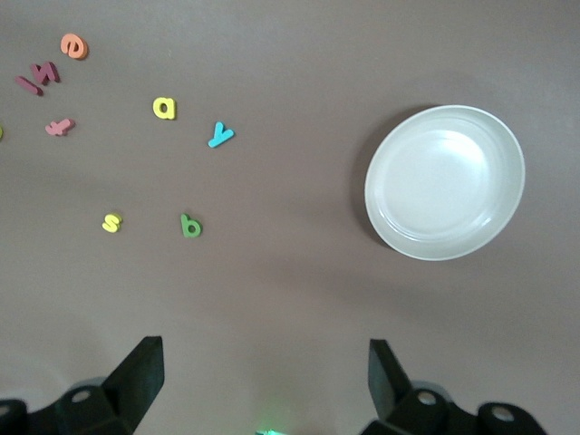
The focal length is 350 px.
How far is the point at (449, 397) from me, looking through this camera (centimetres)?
It's about 56.9 cm away.

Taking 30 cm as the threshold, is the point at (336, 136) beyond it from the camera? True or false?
true

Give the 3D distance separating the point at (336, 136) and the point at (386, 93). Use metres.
I'd say 0.078 m.

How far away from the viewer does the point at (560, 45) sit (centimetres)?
40.6 cm or so.

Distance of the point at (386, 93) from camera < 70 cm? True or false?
true

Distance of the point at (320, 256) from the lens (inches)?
Depth: 19.5 in.

